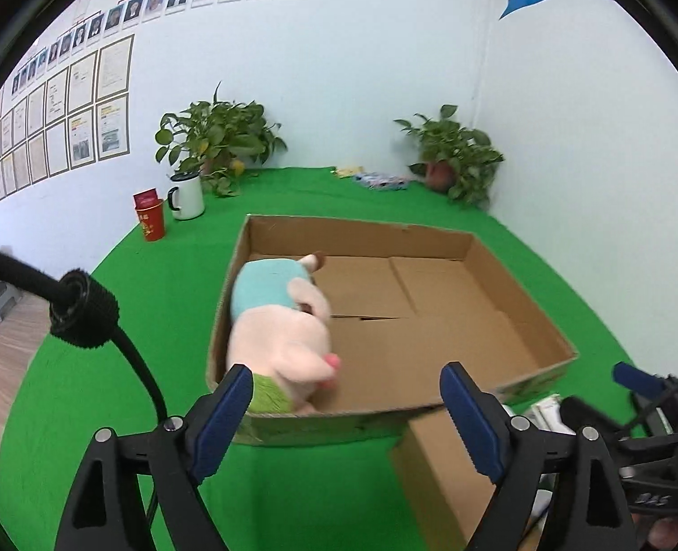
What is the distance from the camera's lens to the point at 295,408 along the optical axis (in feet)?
0.654

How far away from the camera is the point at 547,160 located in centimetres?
64.0

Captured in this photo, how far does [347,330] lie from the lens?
345 millimetres

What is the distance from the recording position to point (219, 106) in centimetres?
82.0

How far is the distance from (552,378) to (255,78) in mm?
1262

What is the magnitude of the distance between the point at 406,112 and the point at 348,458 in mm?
1219

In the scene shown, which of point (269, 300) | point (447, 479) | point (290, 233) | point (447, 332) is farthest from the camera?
point (290, 233)

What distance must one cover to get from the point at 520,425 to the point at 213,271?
1.514ft

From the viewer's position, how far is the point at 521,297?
36.7cm

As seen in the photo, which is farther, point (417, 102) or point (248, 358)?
point (417, 102)

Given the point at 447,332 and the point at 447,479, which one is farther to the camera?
the point at 447,332

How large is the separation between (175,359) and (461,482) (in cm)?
31.5

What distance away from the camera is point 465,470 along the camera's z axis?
13.9cm

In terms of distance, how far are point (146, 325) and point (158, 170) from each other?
3.483 feet

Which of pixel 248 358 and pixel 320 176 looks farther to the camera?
pixel 320 176

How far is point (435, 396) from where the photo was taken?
271 mm

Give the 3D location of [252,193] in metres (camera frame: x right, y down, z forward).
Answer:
(-0.262, -0.252, 0.784)

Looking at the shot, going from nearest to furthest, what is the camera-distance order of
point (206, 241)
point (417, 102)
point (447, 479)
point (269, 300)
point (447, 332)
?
point (447, 479) → point (269, 300) → point (447, 332) → point (206, 241) → point (417, 102)

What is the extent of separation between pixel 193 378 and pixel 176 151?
84.3 centimetres

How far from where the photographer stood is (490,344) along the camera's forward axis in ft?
1.132

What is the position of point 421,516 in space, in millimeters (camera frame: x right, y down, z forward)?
(67, 195, 151)

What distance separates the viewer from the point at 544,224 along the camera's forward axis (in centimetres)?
68.7

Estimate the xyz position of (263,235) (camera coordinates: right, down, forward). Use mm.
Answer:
(-128, -69, 454)
